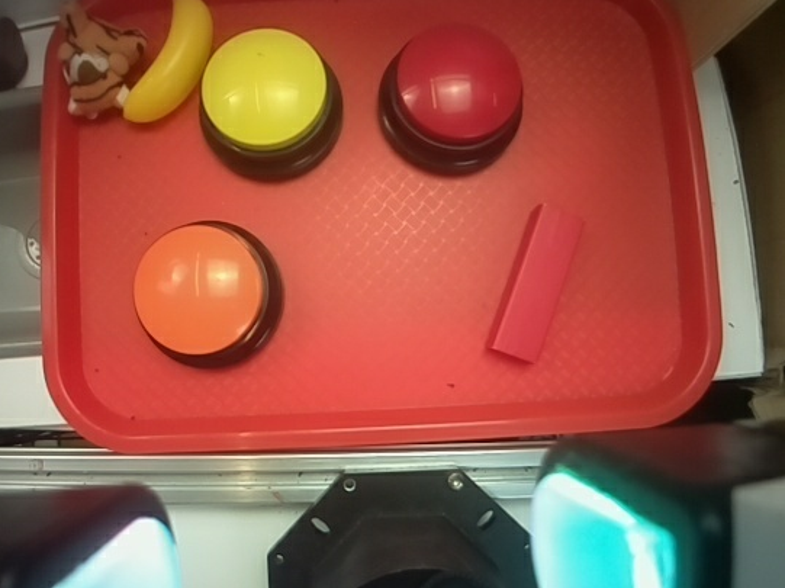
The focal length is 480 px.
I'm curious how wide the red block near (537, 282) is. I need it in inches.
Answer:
Approx. 1.2 inches.
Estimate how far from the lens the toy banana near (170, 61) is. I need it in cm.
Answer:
Approx. 28.3 centimeters.
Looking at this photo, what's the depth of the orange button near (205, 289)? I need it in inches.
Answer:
Approx. 10.5 inches.
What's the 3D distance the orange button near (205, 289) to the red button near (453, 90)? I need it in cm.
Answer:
Approx. 17.8 centimeters.
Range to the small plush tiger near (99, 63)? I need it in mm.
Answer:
Approx. 278 millimeters.
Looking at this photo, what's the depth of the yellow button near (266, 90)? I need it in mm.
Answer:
Approx. 269 millimeters.
